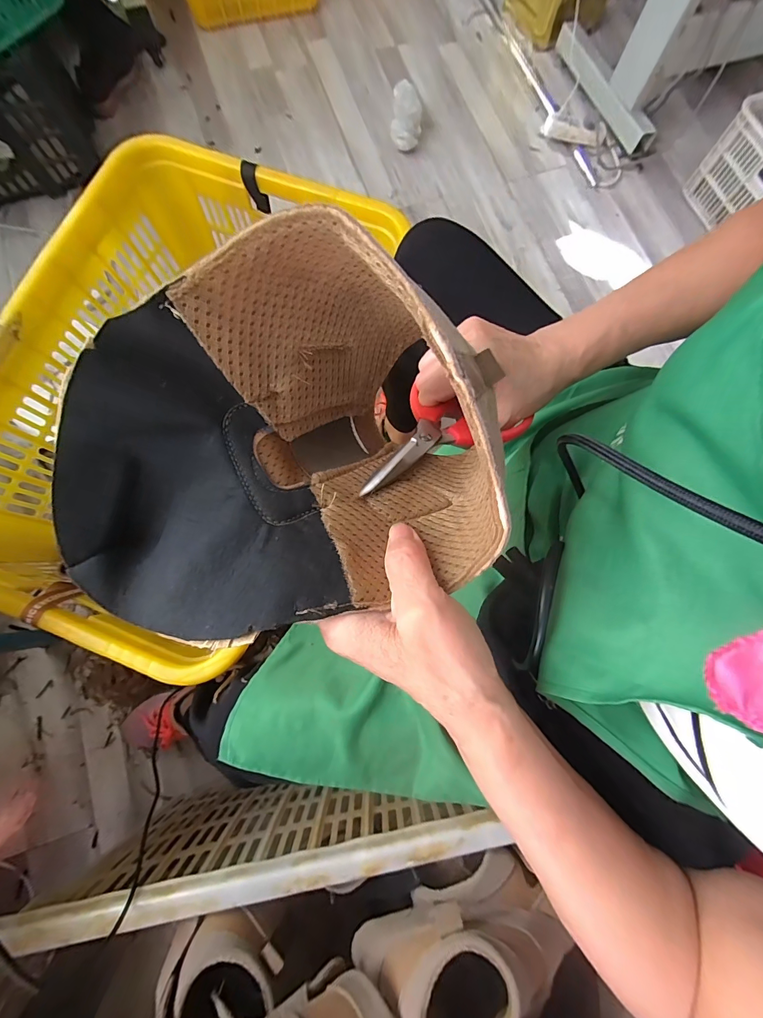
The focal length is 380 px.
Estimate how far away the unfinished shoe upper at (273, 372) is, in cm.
19.1
